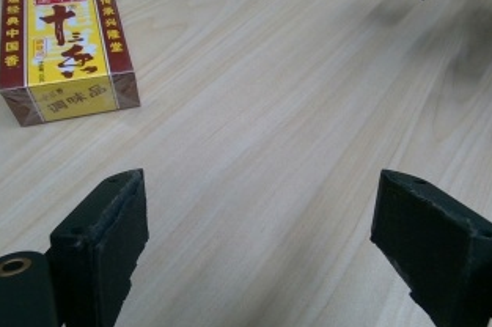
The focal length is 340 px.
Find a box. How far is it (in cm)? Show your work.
Position in the image: (65, 47)
Edge pixels: (1, 56), (122, 35)
Span in the image = sqrt((122 - 1)**2 + (56 - 35)**2) = 123 px
Real span ~ 5.7 cm
Depth = focal length * real span / span in the image = 340 * 5.7 / 123 = 15.8 cm
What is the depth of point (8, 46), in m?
0.16
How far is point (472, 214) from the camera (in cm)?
7.1
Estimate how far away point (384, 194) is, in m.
0.09
